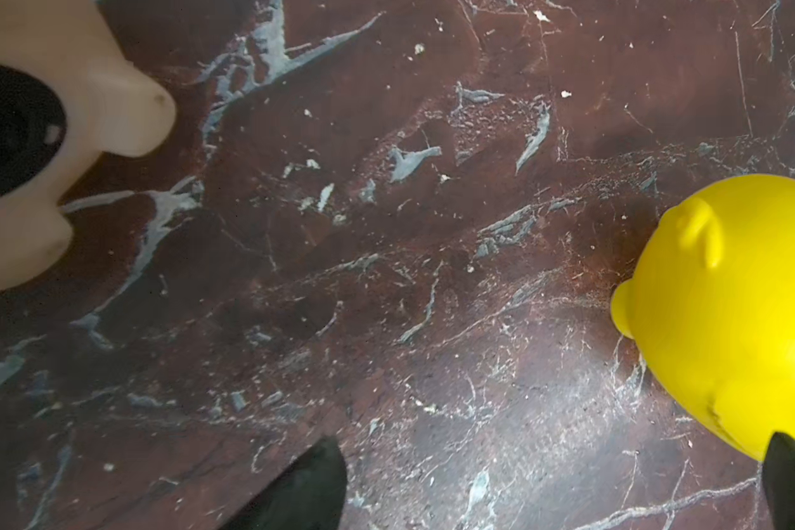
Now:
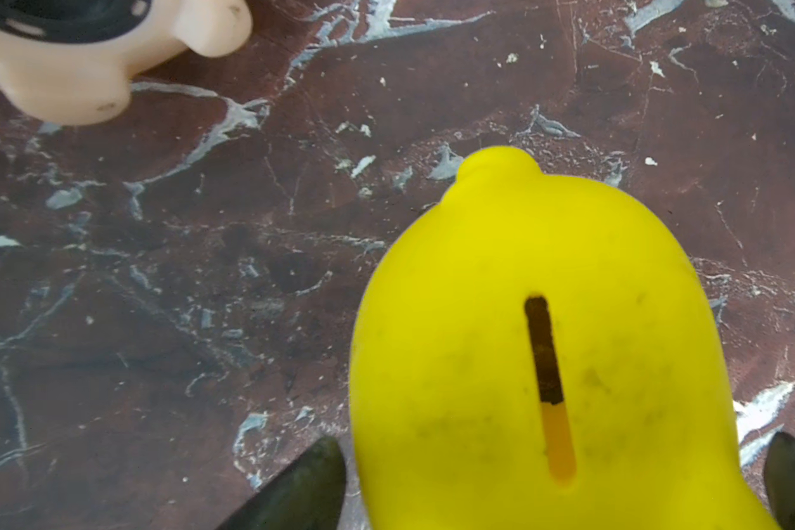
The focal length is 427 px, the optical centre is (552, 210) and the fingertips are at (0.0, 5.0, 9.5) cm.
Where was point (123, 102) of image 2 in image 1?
[67, 237]
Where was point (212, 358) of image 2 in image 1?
[263, 429]
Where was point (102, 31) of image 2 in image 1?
[21, 173]
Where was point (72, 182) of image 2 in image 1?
[3, 350]
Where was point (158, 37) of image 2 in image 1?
[79, 157]
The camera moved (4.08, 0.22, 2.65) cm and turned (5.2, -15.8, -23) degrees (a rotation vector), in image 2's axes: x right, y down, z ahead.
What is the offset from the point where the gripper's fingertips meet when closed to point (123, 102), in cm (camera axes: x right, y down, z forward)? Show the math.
Match in image 1: (67, 237)
Lens distortion: small
Without the rotation = (67, 237) rotated by (-5.2, 15.8, 23) degrees = (291, 135)
Parallax in x = 291 - 123 = 168 px
Pixels from centre = 291 - 552 = -261 px
Depth = (focal length * move right - pixels from centre * move ahead) / parallax = (427 * 4.08 - (-261) * 2.65) / 168 = (1742.16 - (-691.65)) / 168 = 2433.81 / 168 = 14.5 cm
Right of the camera: about -14.6 cm
Down from the camera: about -3.5 cm
From the fingertips = (right, down, depth) - fingertips = (-14.6, -3.5, 14.5) - (0.0, 5.0, 9.5) = (-14.6, -8.5, 5.0) cm
Between the fingers? no
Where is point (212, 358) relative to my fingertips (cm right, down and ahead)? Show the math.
Match in image 1: (263, 429)
Lens distortion: small
Without the rotation = (263, 429) rotated by (-5.2, 15.8, 23) degrees = (343, 345)
Parallax in x = 343 - 212 = 131 px
Pixels from centre = 343 - 552 = -209 px
Depth = (focal length * move right - pixels from centre * move ahead) / parallax = (427 * 4.08 - (-209) * 2.65) / 131 = (1742.16 - (-553.85)) / 131 = 2296.01 / 131 = 17.5 cm
Right of the camera: about -14.0 cm
Down from the camera: about 5.7 cm
From the fingertips = (right, down, depth) - fingertips = (-14.0, 5.7, 17.5) - (0.0, 5.0, 9.5) = (-14.0, 0.7, 8.0) cm
Between the fingers? no
